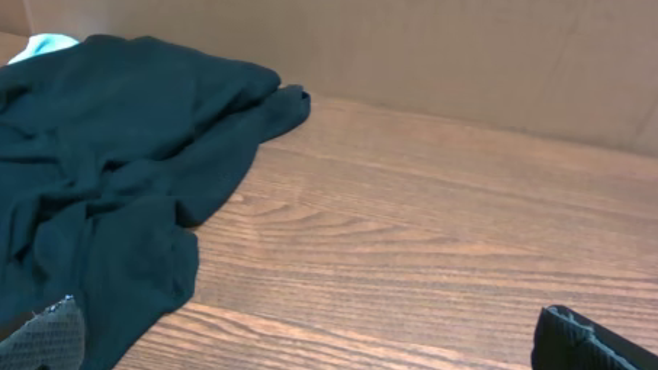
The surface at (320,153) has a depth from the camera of 48.7 centimeters.
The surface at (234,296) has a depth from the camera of 31.2 centimeters.
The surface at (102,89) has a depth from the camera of 45.5 centimeters.
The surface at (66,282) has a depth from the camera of 25.1 centimeters.
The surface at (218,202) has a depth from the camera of 38.4 centimeters.
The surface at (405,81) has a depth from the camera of 59.3 centimeters.
